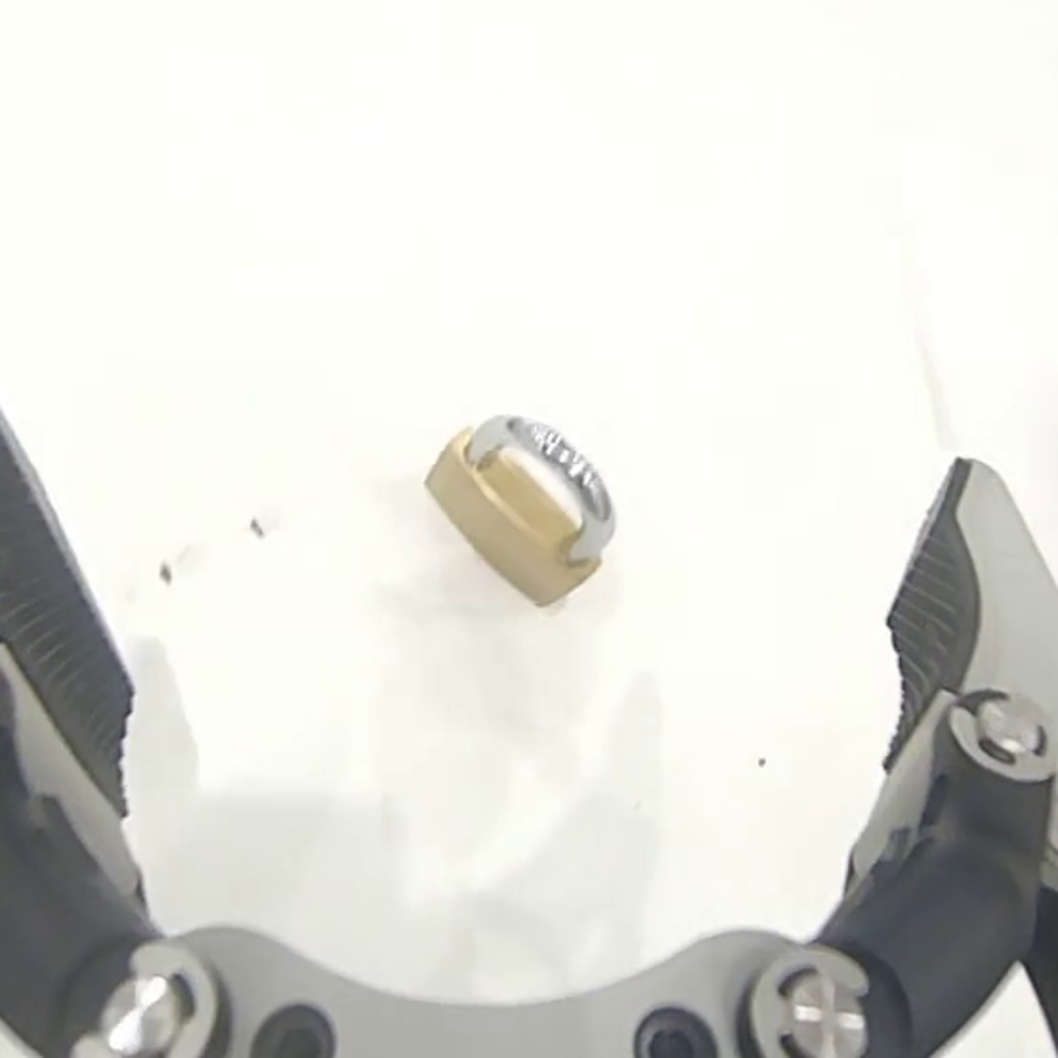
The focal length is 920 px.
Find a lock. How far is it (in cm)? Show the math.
Location: (520, 508)
Endpoints: (468, 431), (591, 575)
Size in the image = √((591 - 468)² + (575 - 431)²) = 189 px
Real size ≈ 4.4 cm
Distance from the camera = focal length × real size / size in the image = 920 × 4.4 / 189 = 21.4 cm
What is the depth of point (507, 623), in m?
0.238
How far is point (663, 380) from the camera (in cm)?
27.4
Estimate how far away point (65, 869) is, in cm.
7.1
